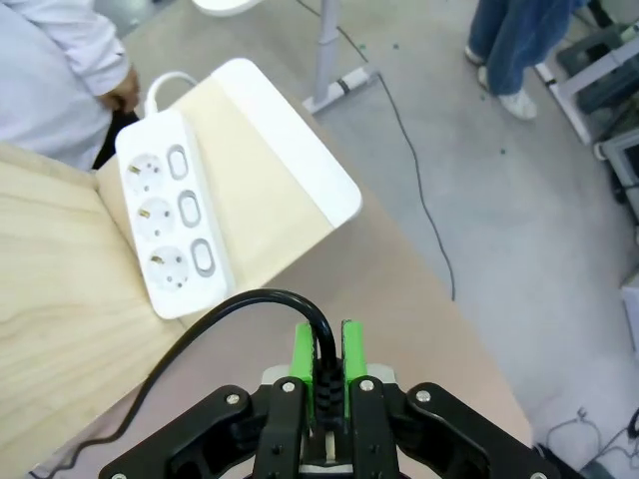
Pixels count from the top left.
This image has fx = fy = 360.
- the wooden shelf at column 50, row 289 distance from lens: 171 millimetres
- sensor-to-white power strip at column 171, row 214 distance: 283 millimetres
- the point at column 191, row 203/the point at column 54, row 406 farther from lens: the point at column 191, row 203
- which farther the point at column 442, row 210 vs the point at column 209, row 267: the point at column 442, row 210
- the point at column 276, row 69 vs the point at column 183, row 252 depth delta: 1009 millimetres
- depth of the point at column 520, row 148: 1306 millimetres
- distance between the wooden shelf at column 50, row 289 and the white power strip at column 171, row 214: 129 millimetres
